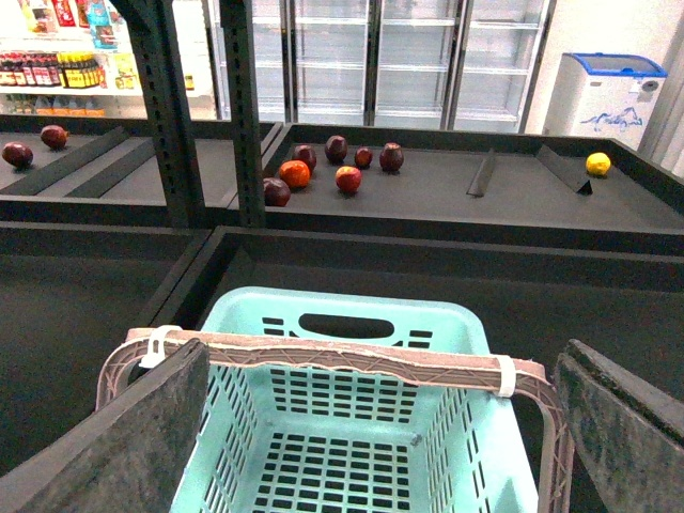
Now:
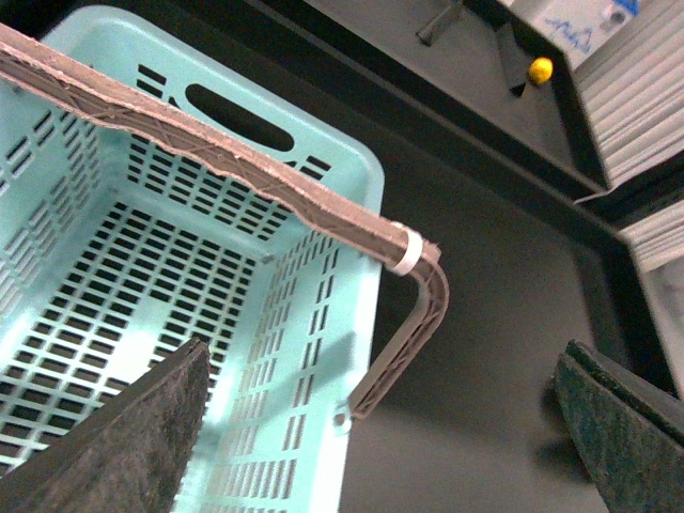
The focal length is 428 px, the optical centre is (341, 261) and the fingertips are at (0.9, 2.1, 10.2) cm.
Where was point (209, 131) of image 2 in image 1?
[316, 343]
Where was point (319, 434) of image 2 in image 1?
out of view
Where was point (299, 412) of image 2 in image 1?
out of view
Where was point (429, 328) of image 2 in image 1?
[568, 440]
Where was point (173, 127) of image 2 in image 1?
[292, 350]
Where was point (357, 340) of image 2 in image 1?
[515, 484]
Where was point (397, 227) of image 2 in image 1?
[488, 357]
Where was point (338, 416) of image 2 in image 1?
out of view
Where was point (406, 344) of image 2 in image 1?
[556, 466]
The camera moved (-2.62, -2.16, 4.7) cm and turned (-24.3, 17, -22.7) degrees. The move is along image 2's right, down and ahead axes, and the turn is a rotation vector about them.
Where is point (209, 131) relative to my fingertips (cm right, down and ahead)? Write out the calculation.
Match in image 1: (316, 343)
Lens distortion: small
Corrected for the turn = (316, 343) rotated by (24.3, -17, 22.7) degrees = (187, 116)
Disparity in x = 187 - 209 = -22 px
Pixels from centre = 187 - 341 = -154 px
Depth = (focal length · move right - pixels from centre · move ahead) / disparity = (428 · (-2.62) - (-154) · 4.7) / (-22) = (-1121.36 - (-723.8)) / (-22) = -397.56 / (-22) = 18.1 cm
Right of the camera = (x - centre x) · depth / focal length = (209 - 341) · 18.1 / 428 = -5.6 cm
Down from the camera = (y - centre y) · depth / focal length = (131 - 261) · 18.1 / 428 = -5.5 cm
From the fingertips = (right, down, depth) - fingertips = (-5.6, -5.5, 18.1) - (0.9, 2.1, 10.2) = (-6.5, -7.6, 7.9) cm
Would the fingertips close on that exact spot? no
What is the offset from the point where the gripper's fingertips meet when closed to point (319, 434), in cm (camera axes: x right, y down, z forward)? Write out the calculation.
Match in image 1: out of view, so can't triangulate
Depth by eye ≈ 28.1 cm
Right of the camera = (x - centre x) · depth / focal length = (319 - 341) · 28.1 / 428 = -1.4 cm
Down from the camera = (y - centre y) · depth / focal length = (434 - 261) · 28.1 / 428 = 11.4 cm
From the fingertips = (right, down, depth) - fingertips = (-1.4, 11.4, 28.1) - (0.9, 2.1, 10.2) = (-2.3, 9.3, 17.9) cm
Would the fingertips close on that exact spot? no
